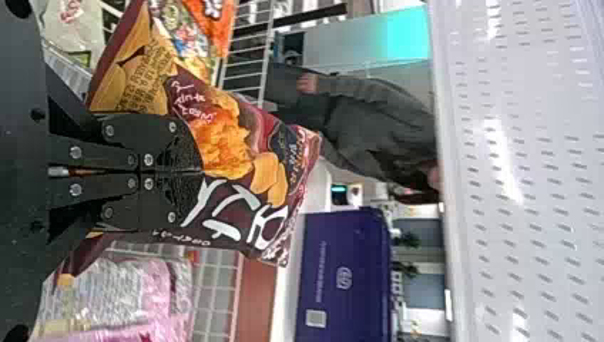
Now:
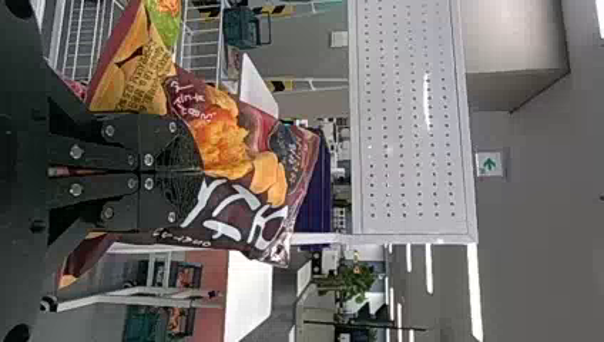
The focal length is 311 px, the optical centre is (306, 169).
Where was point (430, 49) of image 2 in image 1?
[582, 142]
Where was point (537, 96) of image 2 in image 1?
out of view
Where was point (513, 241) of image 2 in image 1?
out of view
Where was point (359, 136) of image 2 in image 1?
[468, 288]
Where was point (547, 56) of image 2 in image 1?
out of view
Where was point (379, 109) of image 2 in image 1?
[500, 242]
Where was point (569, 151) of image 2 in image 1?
out of view
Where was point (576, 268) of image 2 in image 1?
out of view
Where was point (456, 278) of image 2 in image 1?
out of view
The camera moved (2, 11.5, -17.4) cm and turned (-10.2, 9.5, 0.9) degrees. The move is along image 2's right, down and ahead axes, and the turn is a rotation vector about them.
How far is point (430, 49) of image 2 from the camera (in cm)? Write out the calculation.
In image 1: (582, 142)
Lens distortion: small
Without the rotation = (582, 142) rotated by (10.2, -9.5, -0.9) degrees = (507, 88)
Disparity in x = 507 - 430 = 77 px
Pixels from centre = 507 - 306 = 201 px
Depth = (focal length · move right - pixels from centre · move ahead) / disparity = (311 · 2 - 201 · (-17.4)) / 77 = (622 - (-3497.4)) / 77 = 4119.4 / 77 = 53.5 cm
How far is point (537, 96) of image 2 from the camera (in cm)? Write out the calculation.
In image 1: out of view, so can't triangulate
Estimated depth ≈ 241.7 cm
